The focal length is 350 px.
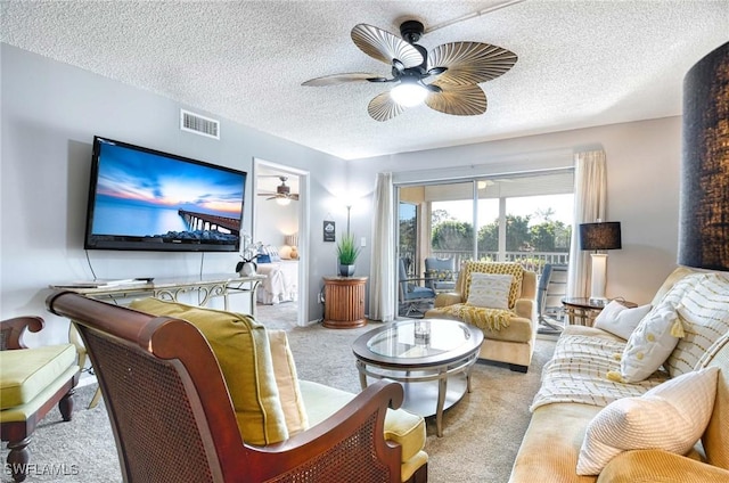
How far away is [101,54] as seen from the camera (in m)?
2.46

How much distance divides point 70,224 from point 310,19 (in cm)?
228

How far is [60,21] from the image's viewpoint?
208 cm

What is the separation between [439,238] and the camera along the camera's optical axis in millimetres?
5148

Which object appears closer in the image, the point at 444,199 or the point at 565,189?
the point at 565,189

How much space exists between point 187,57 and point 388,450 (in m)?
2.72

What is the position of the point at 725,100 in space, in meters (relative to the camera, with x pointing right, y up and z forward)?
(0.47, 0.18, 0.46)

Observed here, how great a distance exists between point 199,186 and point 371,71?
1.89 metres

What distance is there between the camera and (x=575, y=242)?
3.91 m

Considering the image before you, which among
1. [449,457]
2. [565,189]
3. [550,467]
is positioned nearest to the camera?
[550,467]

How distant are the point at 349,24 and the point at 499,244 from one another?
3400 mm

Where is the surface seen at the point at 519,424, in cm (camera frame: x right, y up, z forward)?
(96, -112, 218)

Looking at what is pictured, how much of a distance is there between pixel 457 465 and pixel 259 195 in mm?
7237

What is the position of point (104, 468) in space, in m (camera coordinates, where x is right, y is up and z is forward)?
(-1.28, -1.12, 1.74)

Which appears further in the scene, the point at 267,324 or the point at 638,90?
the point at 267,324

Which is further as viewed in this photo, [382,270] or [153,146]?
[382,270]

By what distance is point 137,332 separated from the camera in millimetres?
629

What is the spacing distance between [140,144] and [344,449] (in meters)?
3.09

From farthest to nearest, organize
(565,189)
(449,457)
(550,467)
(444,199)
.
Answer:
(444,199), (565,189), (449,457), (550,467)

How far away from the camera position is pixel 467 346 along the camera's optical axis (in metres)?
2.29

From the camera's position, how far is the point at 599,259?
11.3 feet

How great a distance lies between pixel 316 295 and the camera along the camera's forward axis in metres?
4.94

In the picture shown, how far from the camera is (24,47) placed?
2.38 meters
